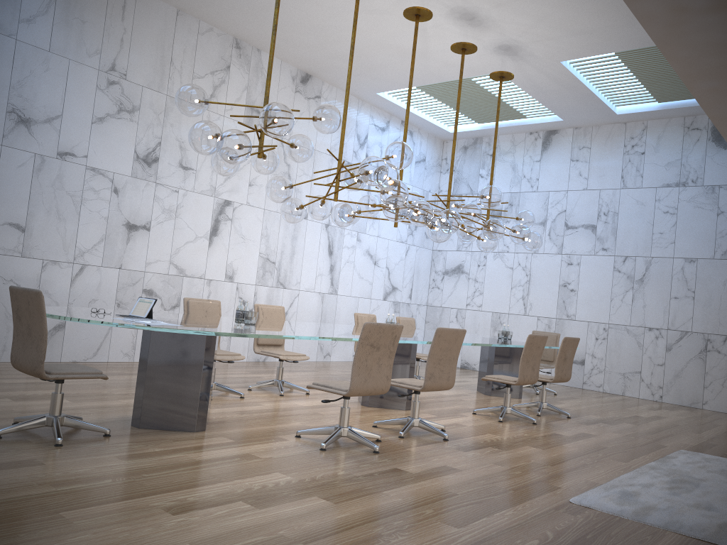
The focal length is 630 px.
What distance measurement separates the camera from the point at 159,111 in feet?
28.8

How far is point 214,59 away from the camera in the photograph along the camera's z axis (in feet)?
30.9

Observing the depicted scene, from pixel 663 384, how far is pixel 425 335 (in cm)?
561

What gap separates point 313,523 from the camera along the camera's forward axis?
3166mm

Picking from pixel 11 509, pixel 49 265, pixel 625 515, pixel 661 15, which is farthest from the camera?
pixel 49 265

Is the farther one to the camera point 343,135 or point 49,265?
point 49,265

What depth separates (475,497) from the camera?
3.93 meters

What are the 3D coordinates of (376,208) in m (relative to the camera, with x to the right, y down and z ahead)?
(0.16, -0.79, 7.72)

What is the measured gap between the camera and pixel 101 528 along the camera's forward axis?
2818 mm

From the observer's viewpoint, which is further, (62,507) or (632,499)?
(632,499)

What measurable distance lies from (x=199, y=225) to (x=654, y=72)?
23.8 ft

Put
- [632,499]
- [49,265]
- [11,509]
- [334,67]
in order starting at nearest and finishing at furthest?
[11,509] < [632,499] < [49,265] < [334,67]

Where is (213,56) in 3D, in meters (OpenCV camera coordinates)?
(-2.24, -3.23, 9.40)

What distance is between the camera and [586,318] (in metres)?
11.8

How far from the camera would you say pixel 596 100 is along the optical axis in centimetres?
1072

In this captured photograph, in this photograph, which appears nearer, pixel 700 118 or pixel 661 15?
pixel 661 15

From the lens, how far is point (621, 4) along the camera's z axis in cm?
750

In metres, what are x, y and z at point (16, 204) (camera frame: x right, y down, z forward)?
(-4.08, -0.80, 7.40)

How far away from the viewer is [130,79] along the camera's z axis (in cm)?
841

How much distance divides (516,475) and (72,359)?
590cm

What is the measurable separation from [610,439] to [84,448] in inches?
199

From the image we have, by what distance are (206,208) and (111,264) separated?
171cm

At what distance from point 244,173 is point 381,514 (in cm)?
743
